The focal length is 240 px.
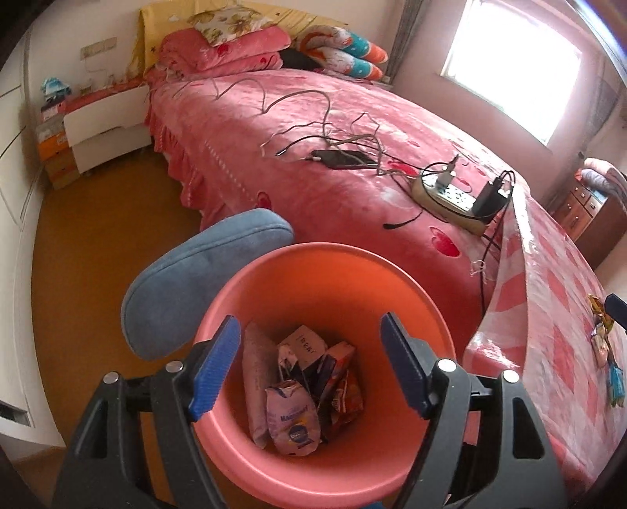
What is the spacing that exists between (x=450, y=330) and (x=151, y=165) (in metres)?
1.453

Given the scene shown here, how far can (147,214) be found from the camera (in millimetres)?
846

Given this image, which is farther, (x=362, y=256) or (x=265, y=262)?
(x=362, y=256)

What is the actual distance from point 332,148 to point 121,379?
19.03 inches

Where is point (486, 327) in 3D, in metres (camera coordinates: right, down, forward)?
(0.166, 0.068, 0.175)

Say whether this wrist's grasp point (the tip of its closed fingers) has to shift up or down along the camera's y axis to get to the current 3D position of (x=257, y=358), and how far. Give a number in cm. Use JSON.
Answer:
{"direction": "down", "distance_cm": 7.3}

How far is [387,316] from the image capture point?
10.4 cm

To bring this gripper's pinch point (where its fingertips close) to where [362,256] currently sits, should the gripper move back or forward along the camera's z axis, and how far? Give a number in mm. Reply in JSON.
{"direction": "forward", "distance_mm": 92}

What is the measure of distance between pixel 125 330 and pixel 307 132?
1.599 ft

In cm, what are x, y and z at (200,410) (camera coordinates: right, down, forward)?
(-3.6, 5.1, 6.2)

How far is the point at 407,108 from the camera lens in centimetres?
113.0

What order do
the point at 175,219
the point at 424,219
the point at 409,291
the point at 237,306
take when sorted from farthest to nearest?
the point at 175,219, the point at 424,219, the point at 409,291, the point at 237,306

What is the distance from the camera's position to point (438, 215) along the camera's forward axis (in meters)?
0.365

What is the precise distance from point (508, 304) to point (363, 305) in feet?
0.525

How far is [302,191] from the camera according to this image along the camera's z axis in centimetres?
36.5

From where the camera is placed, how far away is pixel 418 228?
1.020ft

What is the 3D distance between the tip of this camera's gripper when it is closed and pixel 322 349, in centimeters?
18.8

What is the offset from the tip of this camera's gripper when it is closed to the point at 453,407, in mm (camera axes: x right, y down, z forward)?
(42, 9, -81)

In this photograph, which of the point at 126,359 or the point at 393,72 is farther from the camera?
the point at 393,72

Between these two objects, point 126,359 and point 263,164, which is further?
point 126,359

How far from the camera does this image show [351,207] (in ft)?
1.091

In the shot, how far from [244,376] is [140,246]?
79.1 centimetres

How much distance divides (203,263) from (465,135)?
1.754 m

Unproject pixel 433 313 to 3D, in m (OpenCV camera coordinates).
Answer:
(0.115, 0.054, 0.199)

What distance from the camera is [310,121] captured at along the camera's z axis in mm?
549

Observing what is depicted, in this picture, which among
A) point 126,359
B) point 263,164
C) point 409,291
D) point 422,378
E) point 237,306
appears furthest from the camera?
point 126,359

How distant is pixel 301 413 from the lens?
0.208 metres
